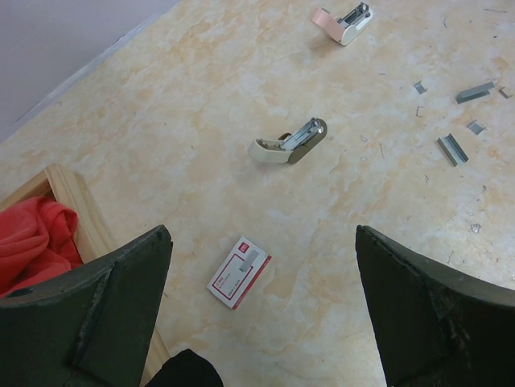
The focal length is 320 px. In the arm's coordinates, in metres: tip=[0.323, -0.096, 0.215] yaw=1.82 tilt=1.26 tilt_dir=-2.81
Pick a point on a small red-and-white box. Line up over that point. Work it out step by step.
Small red-and-white box: at (231, 282)
Spot straight below the gripper: (317, 281)
Offset right in the picture ≈ -0.089 m
Offset up in the picture ≈ -0.001 m
Picture right, in the arm's axes = (cos(yaw), sin(yaw)) = (cos(1.82), sin(1.82)) = (-0.247, 0.969)
Picture up, in the arm's axes = (-sin(yaw), cos(yaw)) = (-0.969, -0.247)
Move = offset right × picture right + offset up × picture up = -0.089 × (-0.247, 0.969) + (-0.001) × (-0.969, -0.247) = (0.023, -0.086) m
New position = tip + move = (0.323, -0.096) + (0.023, -0.086) = (0.346, -0.182) m
Distance to move = √(0.023² + (-0.086)²) = 0.089 m
Lined up before moving (within 0.02 m)? 0.089 ≥ 0.02, so no
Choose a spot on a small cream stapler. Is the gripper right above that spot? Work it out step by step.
Small cream stapler: at (342, 30)
Spot straight below the gripper: (317, 281)
Offset right in the picture ≈ 0.055 m
Offset up in the picture ≈ 0.293 m
Picture right, in the arm's axes = (cos(yaw), sin(yaw)) = (cos(1.82), sin(1.82)) = (-0.247, 0.969)
Picture up, in the arm's axes = (-sin(yaw), cos(yaw)) = (-0.969, -0.247)
Move = offset right × picture right + offset up × picture up = 0.055 × (-0.247, 0.969) + 0.293 × (-0.969, -0.247) = (-0.298, -0.019) m
New position = tip + move = (0.323, -0.096) + (-0.298, -0.019) = (0.025, -0.115) m
Distance to move = √((-0.298)² + (-0.019)²) = 0.299 m
Lined up (within 0.02 m)? 0.299 ≥ 0.02, so no
